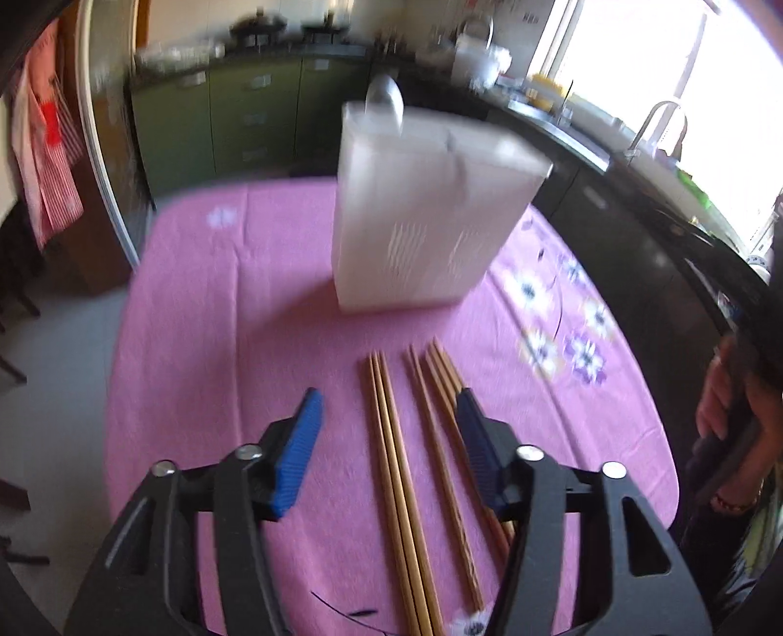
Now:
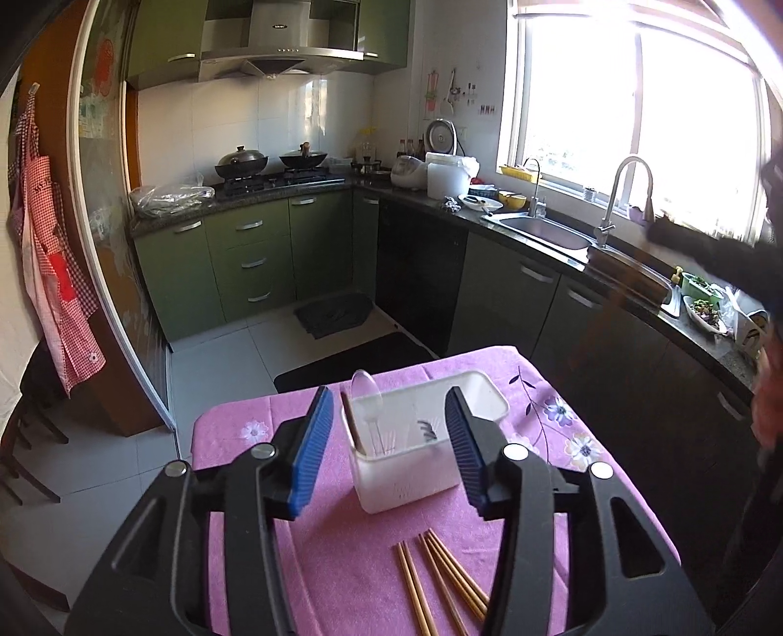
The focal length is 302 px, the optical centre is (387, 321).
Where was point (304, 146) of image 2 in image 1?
[328, 16]
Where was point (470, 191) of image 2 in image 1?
[496, 83]
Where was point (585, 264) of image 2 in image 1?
[605, 171]
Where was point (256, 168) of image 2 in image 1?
[274, 30]
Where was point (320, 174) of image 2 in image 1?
[340, 45]
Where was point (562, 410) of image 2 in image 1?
[575, 269]
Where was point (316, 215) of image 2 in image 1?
[329, 80]
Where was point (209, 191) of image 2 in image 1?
[219, 51]
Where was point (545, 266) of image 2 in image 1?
[564, 160]
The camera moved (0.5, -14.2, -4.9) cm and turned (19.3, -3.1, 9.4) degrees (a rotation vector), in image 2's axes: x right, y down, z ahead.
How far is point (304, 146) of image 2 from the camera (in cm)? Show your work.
Same point in image 1: (328, 16)
Lens distortion: too large to triangulate
Depth by eye ≈ 140.6 cm
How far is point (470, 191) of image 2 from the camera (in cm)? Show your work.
Same point in image 1: (496, 83)
Lens distortion: too large to triangulate
Depth by eye ≈ 131.1 cm
